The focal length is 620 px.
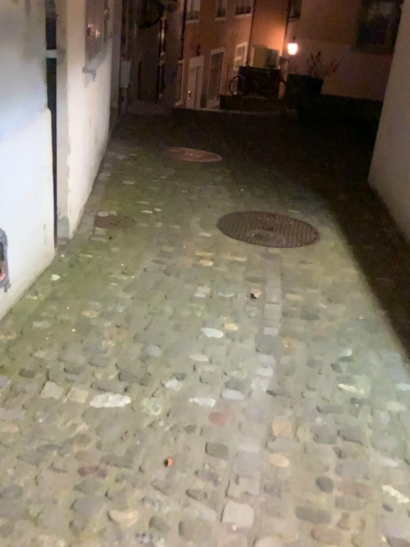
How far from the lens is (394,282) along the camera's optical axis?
3.52 meters

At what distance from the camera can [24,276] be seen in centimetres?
289

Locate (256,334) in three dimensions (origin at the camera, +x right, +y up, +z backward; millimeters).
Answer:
(229, -274, -2776)

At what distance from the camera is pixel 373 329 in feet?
9.64

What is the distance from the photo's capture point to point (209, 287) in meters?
3.20

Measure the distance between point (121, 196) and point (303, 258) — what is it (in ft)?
4.85

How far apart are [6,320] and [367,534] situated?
164 cm

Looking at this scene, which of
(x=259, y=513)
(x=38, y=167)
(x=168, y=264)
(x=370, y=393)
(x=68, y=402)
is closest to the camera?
(x=259, y=513)

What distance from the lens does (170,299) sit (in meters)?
3.01

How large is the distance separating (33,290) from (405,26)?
127 inches

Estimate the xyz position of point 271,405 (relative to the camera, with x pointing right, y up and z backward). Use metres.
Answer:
(0.24, -0.48, -2.27)

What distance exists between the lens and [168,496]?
5.87 ft

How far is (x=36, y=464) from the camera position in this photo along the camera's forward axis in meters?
1.84

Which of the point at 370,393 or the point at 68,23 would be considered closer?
the point at 370,393

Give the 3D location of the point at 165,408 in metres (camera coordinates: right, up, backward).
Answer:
(-0.14, -0.47, -2.19)

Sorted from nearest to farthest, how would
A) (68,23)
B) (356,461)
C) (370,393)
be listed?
(356,461) < (370,393) < (68,23)

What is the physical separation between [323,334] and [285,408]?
2.19 feet

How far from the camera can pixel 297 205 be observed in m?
4.76

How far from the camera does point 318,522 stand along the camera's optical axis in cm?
174

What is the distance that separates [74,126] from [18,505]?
228 cm

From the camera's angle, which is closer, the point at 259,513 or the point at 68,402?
the point at 259,513

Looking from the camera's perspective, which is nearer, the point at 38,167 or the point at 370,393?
the point at 370,393

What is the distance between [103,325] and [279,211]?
2.25 meters
